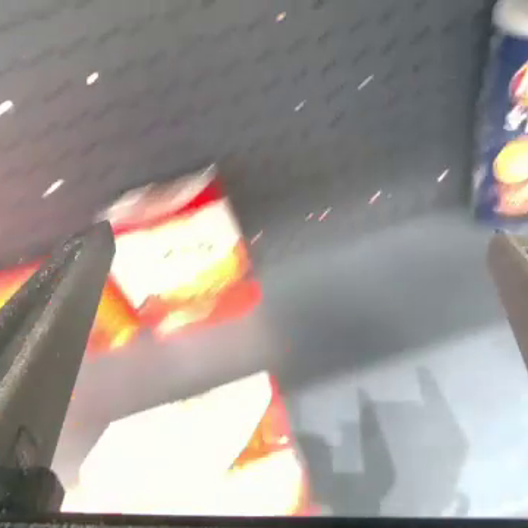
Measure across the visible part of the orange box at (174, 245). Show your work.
True size ≈ 13.5 cm
Edge pixels: (156, 184), (198, 323)
Size in the image = √((198 − 156)² + (323 − 184)²) = 145 px
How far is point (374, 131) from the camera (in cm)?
43.3
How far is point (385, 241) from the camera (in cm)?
50.4
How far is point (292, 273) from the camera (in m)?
0.498
